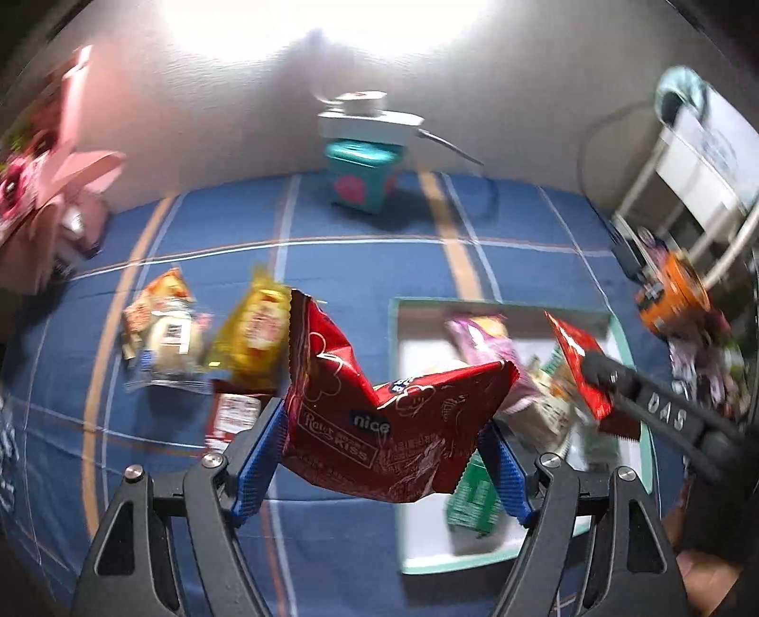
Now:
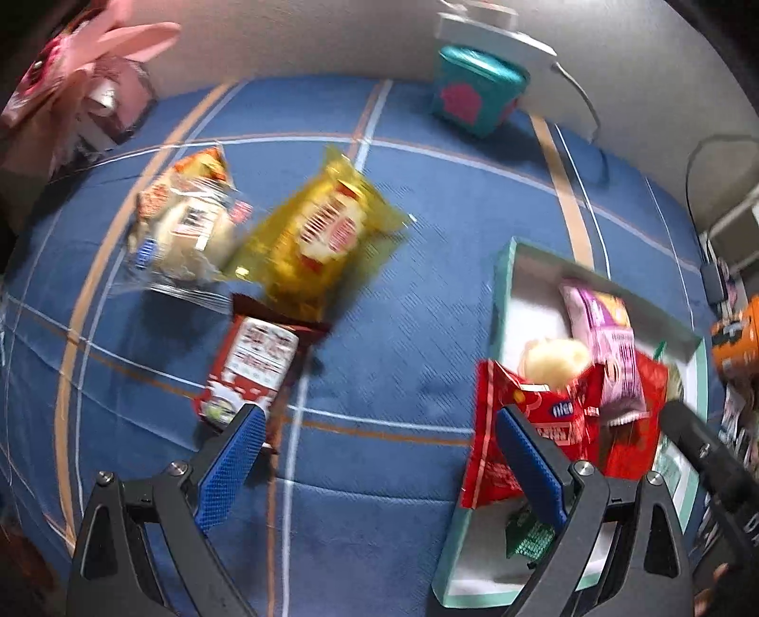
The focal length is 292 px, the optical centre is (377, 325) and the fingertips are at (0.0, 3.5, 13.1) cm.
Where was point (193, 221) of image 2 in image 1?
[173, 333]
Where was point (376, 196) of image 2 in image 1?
[292, 296]
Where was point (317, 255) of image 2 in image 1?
[260, 346]
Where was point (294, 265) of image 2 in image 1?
[246, 355]
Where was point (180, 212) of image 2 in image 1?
[163, 328]
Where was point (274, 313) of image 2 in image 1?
[241, 388]
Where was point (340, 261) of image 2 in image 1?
[276, 346]
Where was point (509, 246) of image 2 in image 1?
[391, 306]
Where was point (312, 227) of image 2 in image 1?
[253, 328]
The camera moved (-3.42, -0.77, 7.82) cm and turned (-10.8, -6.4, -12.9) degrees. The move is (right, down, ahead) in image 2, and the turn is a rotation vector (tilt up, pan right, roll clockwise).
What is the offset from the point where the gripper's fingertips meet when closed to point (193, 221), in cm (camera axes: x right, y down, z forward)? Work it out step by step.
Same point in image 1: (173, 333)
Lens distortion: too large to triangulate
Estimated depth ≈ 14.1 cm
Right of the camera ≈ -11.0 cm
Down from the camera ≈ -6.2 cm
From the fingertips = (right, down, depth) - fingertips = (-11.0, -6.2, 14.1) - (0.0, 3.5, 13.1) = (-11.0, -9.7, 1.0) cm
Between the fingers? no
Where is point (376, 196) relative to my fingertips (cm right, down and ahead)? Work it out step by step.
Same point in image 1: (292, 296)
Lens distortion: too large to triangulate
Estimated depth ≈ 16.5 cm
Right of the camera ≈ 0.0 cm
Down from the camera ≈ -7.8 cm
From the fingertips = (right, down, depth) - fingertips = (0.0, -7.8, 16.5) - (0.0, 3.5, 13.1) = (0.0, -11.3, 3.4) cm
Between the fingers? no
